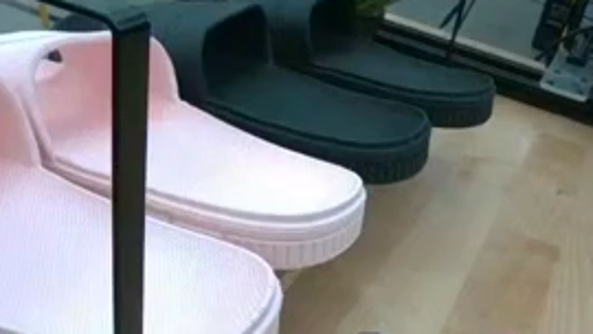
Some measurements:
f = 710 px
How much more depth does the spot at <547, 126> have than the pink slides at <1, 223>? Tell me briefly.
Answer:
Estimated 41.2 centimetres.
Is the spot at <38, 102> or is the spot at <189, 36> the farther one from the camera? Answer in a sentence.
Answer:
The spot at <189, 36> is deeper.
which of the spot at <260, 82> and the spot at <14, 205> does the camera see from farther away
Answer in a sentence.
Answer:
The spot at <260, 82>, it's more distant.
So how far away from us is the spot at <532, 47> in this picture? Tell me briefly.
Answer:
About 81.7 centimetres from the camera.
